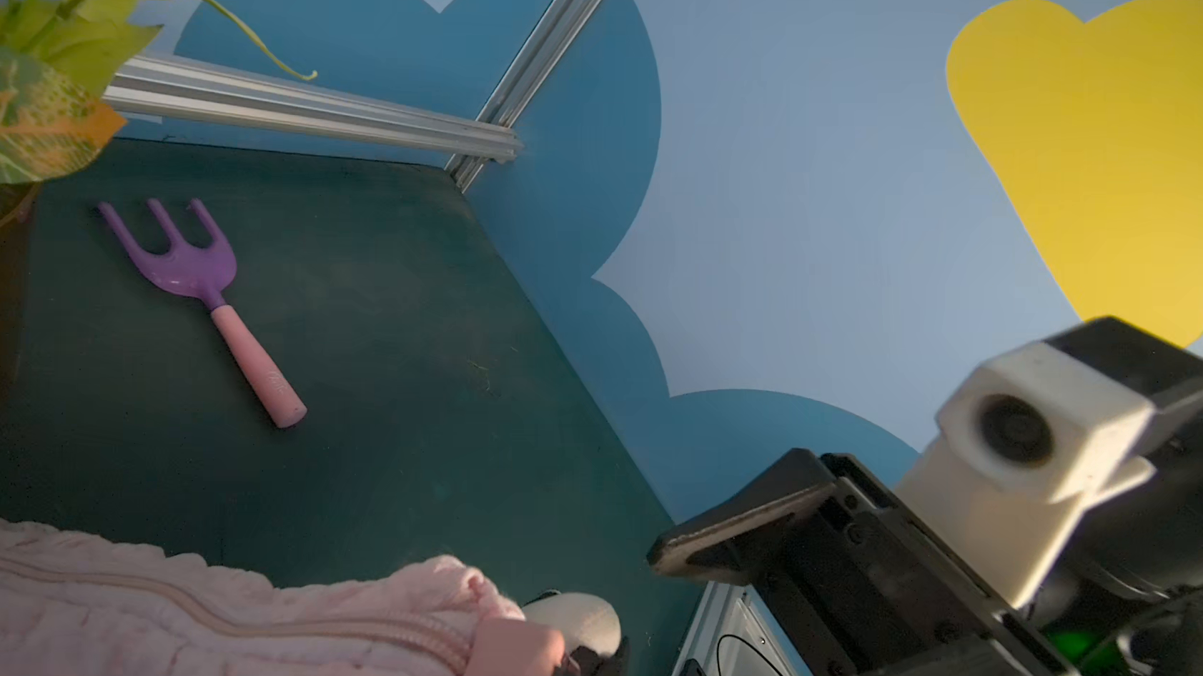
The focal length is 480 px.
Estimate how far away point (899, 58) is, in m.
0.49
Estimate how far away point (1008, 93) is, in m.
0.46
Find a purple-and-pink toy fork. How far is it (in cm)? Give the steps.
Pixel: (193, 272)
Edges: (146, 201), (295, 423)
Span in pixels = sqrt((295 - 146)**2 + (423 - 201)**2) = 267 px
Physical span ~ 20.1 cm
Depth = focal length * physical span / span in pixels = 480 * 20.1 / 267 = 36.1 cm
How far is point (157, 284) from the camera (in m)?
0.36
